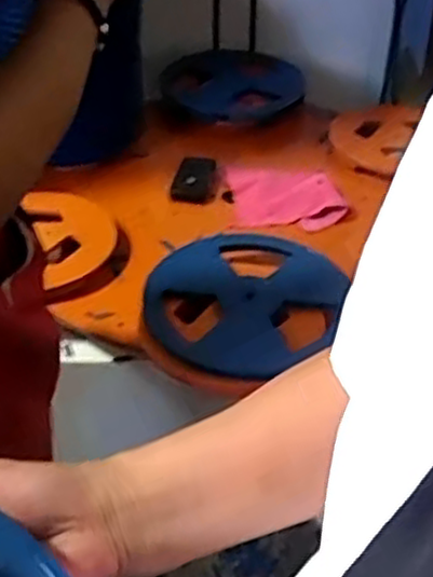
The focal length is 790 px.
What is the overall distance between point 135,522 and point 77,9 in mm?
423

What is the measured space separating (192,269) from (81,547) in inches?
33.67

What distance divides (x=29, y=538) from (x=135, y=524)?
5.6cm

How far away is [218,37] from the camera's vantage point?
5.749ft

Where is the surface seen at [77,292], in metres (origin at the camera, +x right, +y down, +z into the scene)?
(-0.213, 0.007, 1.224)

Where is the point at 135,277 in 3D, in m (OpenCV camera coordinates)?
(-0.128, -0.017, 1.262)

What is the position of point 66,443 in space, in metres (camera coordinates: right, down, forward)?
(-0.235, 0.244, 1.252)

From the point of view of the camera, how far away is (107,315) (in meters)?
1.208

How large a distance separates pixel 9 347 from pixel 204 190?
0.677 meters

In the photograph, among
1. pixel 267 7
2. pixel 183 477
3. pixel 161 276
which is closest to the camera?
pixel 183 477

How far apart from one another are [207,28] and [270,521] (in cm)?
147.9

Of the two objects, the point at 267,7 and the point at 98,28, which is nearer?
the point at 98,28

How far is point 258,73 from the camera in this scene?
1.707 metres

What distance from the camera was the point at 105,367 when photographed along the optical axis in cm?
126.2

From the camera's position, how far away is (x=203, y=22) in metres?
1.703

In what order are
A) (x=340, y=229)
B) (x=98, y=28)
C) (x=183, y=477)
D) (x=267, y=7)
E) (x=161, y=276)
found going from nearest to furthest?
(x=183, y=477)
(x=98, y=28)
(x=161, y=276)
(x=340, y=229)
(x=267, y=7)

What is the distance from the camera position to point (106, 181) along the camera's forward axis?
1.427 metres

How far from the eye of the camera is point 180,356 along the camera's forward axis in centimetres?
109.5

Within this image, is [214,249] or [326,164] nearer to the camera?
[214,249]

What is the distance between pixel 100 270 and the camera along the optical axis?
1.256 m

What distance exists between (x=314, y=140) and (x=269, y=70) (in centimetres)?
24.7

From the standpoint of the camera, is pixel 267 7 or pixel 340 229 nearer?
pixel 340 229

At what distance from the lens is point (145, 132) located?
1.509m
